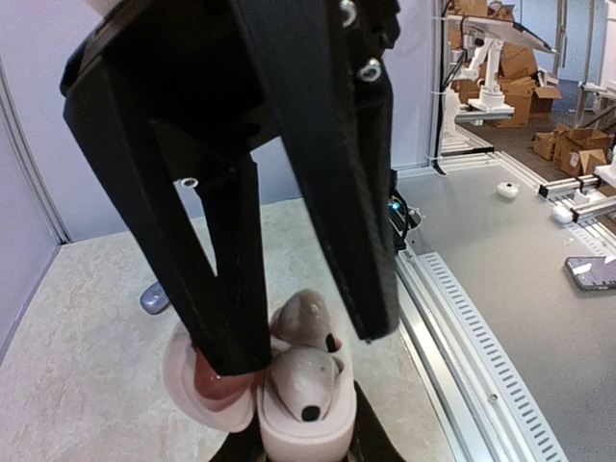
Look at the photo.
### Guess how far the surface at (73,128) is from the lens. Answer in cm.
6.1 cm

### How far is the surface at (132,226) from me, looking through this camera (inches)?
2.3 in

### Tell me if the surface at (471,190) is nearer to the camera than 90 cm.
yes

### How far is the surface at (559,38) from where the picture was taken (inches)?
127.5 in

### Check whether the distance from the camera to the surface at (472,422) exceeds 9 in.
yes

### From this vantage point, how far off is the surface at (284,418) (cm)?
5.7 cm

